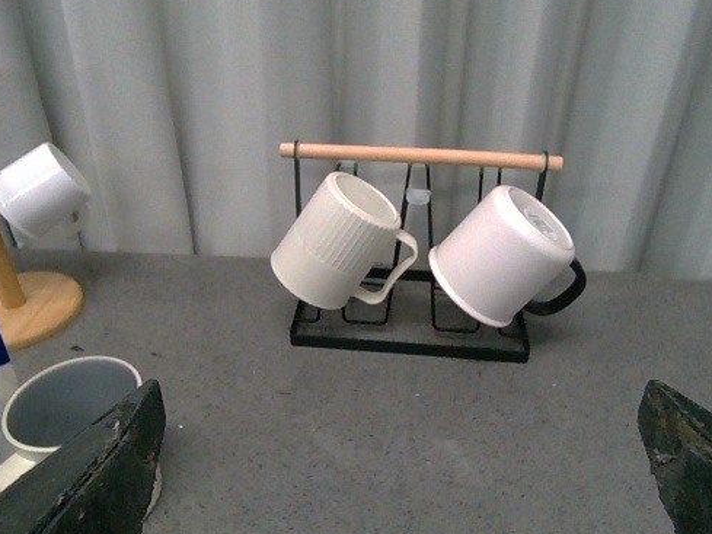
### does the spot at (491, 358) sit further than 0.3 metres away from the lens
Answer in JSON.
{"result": true}

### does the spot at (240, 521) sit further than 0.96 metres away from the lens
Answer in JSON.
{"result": false}

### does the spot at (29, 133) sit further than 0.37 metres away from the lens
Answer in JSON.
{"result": true}

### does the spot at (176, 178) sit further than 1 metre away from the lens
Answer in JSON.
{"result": false}

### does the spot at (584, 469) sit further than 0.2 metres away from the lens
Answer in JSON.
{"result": true}

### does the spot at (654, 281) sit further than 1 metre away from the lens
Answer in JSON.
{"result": false}

